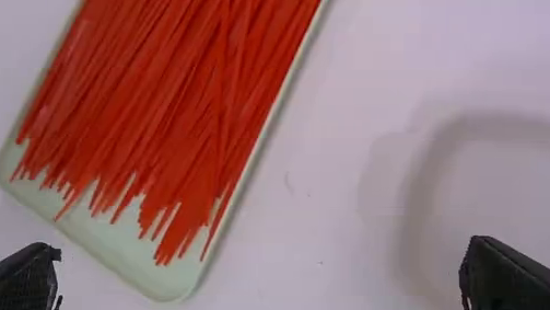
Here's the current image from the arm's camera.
What's the approach distance from the fingertips to the heaped tray at pixel (156, 279)?
(A) 7.1 inches
(B) 1.8 inches
(C) 3.6 inches
A
Which way is the heaped tray at pixel (156, 279), left or right of the gripper jaws?
(A) right
(B) left
B
In the end effector frame, what up/down move lines me up with the heaped tray at pixel (156, 279)?
(A) 8.1 inches up
(B) 8.1 inches down
B
